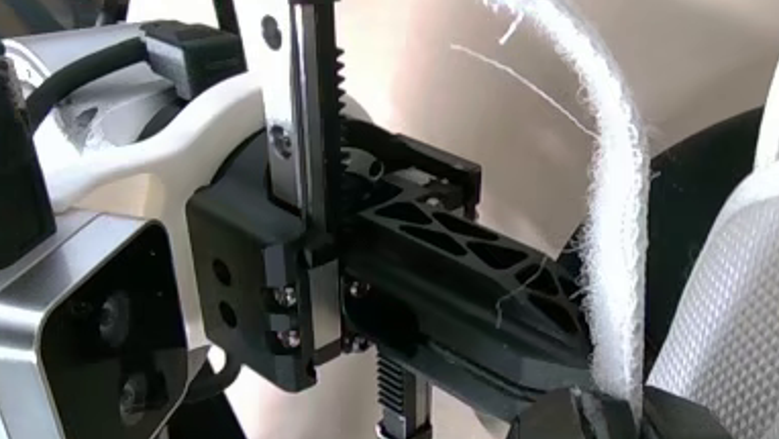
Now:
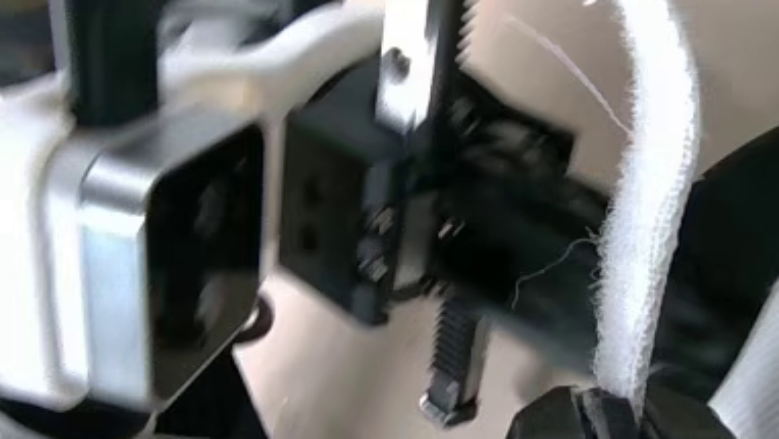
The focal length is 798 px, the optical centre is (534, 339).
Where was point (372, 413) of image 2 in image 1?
[355, 437]
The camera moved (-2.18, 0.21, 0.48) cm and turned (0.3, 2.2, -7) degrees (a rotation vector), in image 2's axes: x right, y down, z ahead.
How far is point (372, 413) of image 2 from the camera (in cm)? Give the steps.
Match in image 1: (355, 437)
Lens distortion: small
Without the rotation = (355, 437) rotated by (-0.3, -2.2, 7) degrees = (311, 418)
Disparity in x = 311 - 372 = -61 px
Pixels from centre = 311 - 534 = -223 px
Depth = (focal length * move right - pixels from centre * move ahead) / disparity = (798 * (-2.18) - (-223) * 0.48) / (-61) = (-1739.64 - (-107.04)) / (-61) = -1632.6 / (-61) = 26.8 cm
